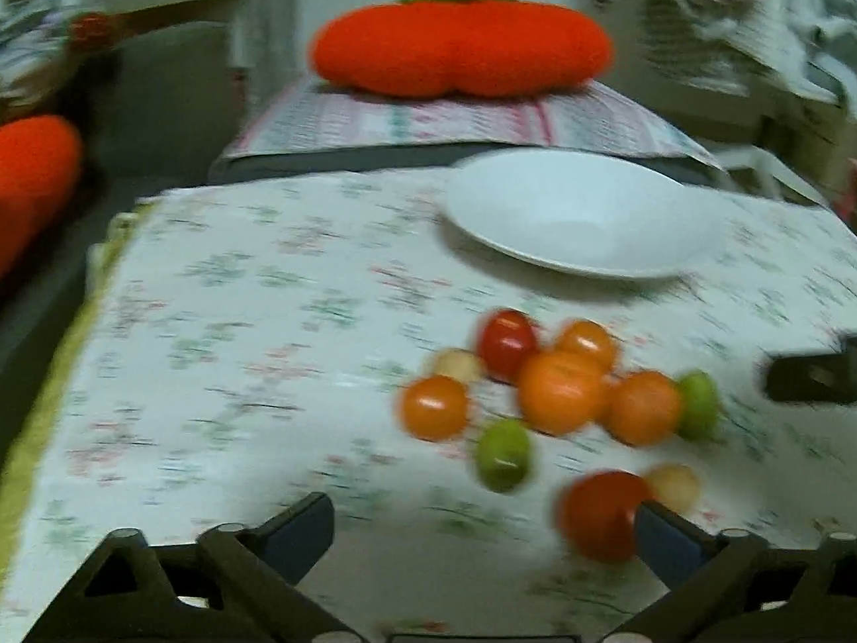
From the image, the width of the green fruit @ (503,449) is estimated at 2.3 centimeters.
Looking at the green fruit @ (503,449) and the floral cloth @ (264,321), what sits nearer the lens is the green fruit.
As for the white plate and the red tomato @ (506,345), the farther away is the white plate.
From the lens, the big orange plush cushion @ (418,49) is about 39.6 centimeters away.
